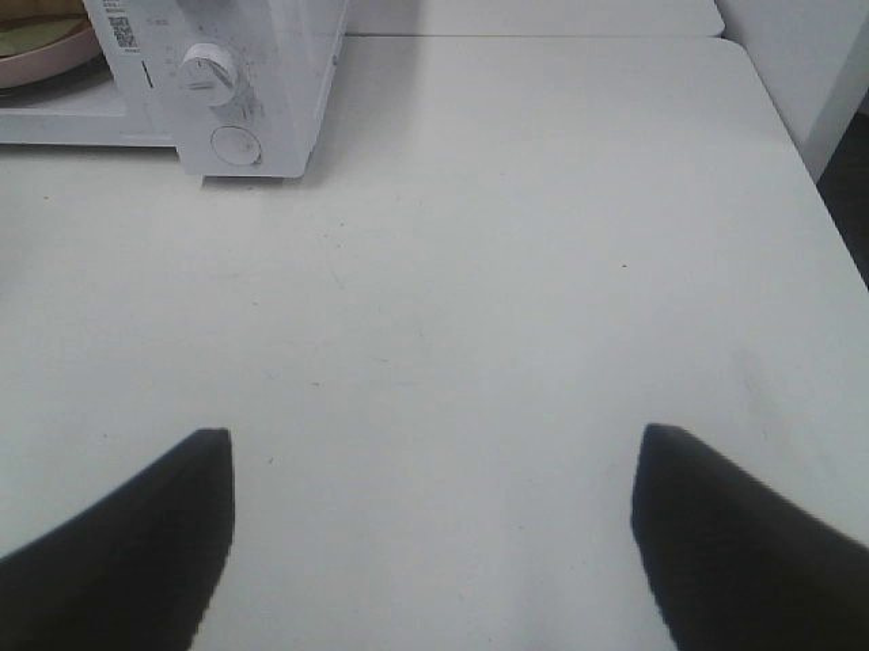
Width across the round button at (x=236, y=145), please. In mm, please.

35 mm

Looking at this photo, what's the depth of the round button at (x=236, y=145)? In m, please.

0.501 m

